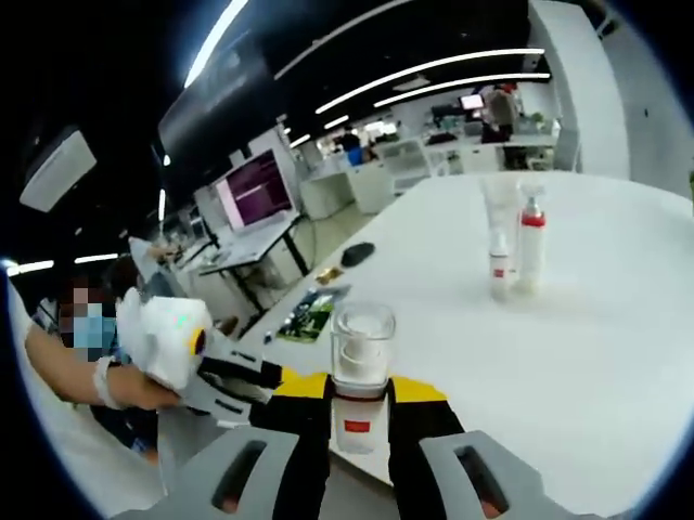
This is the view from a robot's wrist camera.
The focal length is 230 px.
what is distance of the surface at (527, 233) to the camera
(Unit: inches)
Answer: about 10.0 in
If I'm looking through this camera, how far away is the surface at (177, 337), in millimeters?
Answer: about 113 mm
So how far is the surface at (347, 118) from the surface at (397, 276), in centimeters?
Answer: about 554.2 cm
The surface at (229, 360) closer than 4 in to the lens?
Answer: no
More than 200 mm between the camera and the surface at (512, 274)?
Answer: yes
